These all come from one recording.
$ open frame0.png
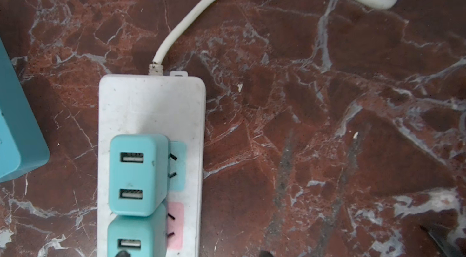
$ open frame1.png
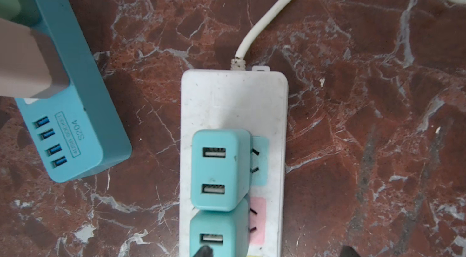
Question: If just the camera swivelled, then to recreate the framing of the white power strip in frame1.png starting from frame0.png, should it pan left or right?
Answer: left

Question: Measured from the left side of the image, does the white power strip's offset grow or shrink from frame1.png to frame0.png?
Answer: shrink

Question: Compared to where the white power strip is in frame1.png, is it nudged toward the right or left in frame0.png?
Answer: left

